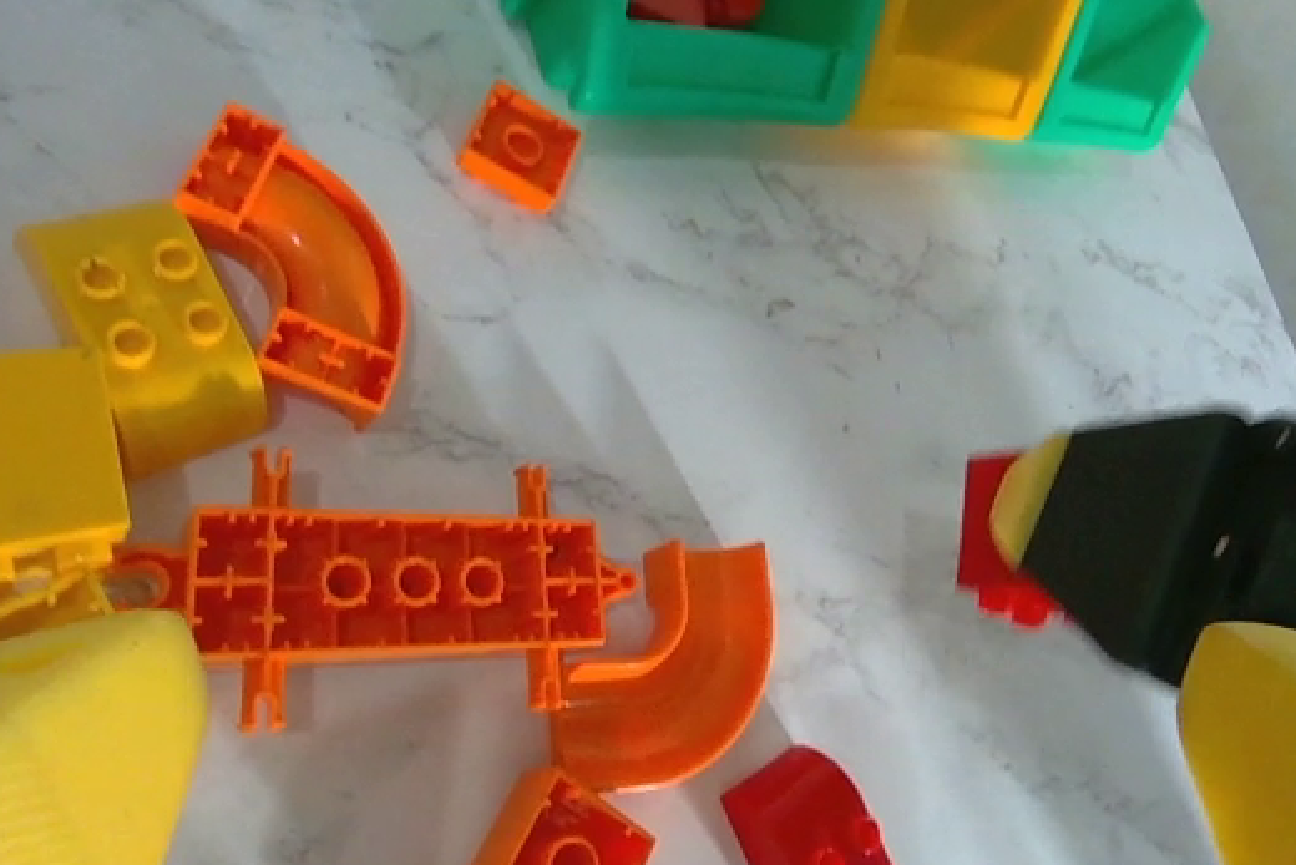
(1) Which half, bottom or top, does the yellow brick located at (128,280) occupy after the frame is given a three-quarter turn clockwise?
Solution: Bottom
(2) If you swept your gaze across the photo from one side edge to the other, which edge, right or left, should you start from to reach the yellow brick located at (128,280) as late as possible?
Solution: Right
